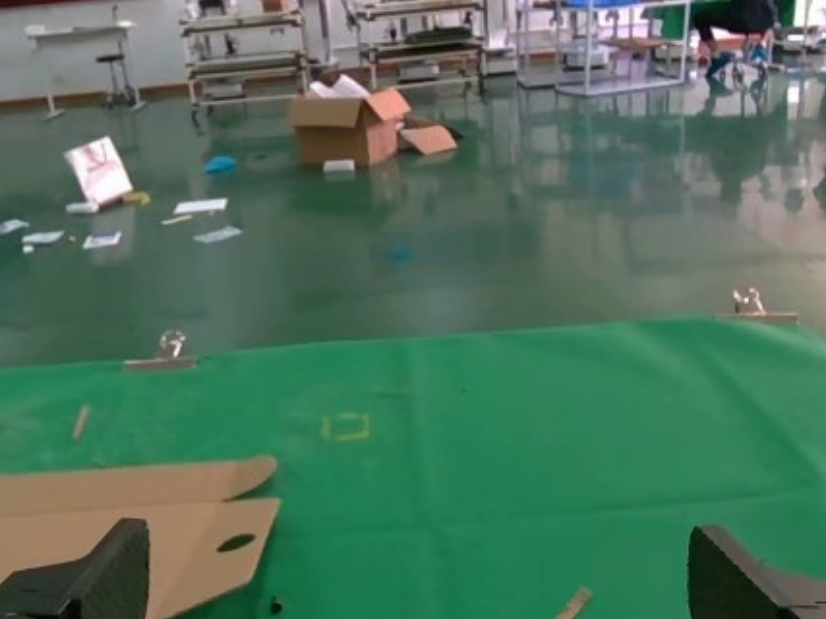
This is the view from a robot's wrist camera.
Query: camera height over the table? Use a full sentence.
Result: The lens's height over the table is 35 cm.
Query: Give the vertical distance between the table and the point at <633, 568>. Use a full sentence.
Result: The point at <633, 568> is 0 cm above the table.
